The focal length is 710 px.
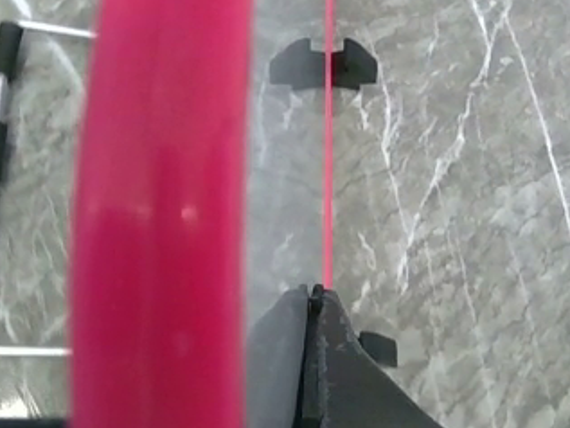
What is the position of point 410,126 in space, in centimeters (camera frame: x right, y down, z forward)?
(6.9, -4.8, 38.5)

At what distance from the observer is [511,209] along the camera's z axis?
0.386 m

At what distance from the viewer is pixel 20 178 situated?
0.321m

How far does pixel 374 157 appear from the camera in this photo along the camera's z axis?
0.373 m

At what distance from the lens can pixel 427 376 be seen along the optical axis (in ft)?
1.123

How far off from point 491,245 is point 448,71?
10.5 centimetres

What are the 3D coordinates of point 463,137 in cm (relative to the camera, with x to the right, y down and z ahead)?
(10.0, -4.3, 39.2)

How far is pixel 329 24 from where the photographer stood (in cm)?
38.7

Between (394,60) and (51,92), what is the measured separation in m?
0.184

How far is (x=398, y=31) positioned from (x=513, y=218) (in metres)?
0.125

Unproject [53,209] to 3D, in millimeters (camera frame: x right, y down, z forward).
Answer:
(-103, -2, 320)

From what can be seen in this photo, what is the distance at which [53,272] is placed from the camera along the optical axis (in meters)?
0.312

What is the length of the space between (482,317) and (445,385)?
0.043 m

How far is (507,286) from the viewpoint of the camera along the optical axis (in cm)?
37.0

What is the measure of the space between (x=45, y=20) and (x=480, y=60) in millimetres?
241

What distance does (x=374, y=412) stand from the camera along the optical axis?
0.277ft

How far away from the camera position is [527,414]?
0.350 meters
